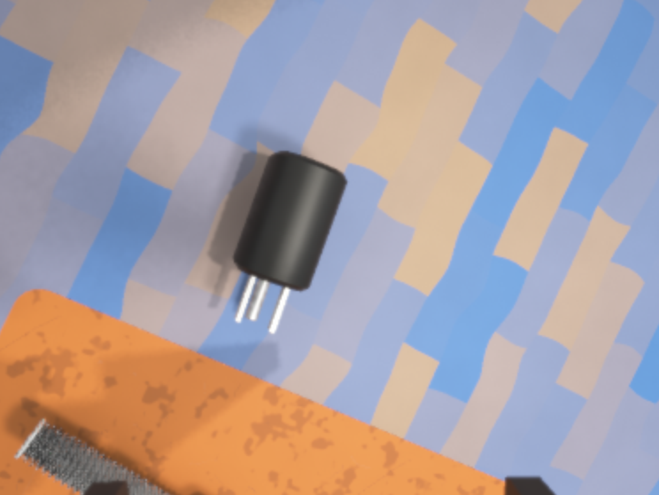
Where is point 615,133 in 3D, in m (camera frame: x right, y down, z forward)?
(0.127, -0.050, 0.248)

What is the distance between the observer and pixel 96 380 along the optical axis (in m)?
0.203

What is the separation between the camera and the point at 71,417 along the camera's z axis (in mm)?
202

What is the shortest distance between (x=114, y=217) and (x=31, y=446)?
8.4 centimetres

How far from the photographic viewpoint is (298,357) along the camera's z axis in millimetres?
222

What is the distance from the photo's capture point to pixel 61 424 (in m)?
0.202

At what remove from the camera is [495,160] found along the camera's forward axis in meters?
0.235

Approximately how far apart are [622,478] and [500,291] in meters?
0.115

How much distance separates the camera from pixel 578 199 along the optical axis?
246 mm

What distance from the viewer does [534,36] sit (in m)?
0.234

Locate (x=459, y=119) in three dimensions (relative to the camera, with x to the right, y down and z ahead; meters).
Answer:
(0.054, -0.053, 0.230)

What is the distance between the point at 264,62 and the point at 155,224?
0.074m

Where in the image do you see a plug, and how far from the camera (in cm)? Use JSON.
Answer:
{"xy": [286, 229], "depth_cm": 18.1}

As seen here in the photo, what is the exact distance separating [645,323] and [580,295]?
0.039m

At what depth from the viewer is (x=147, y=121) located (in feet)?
0.656
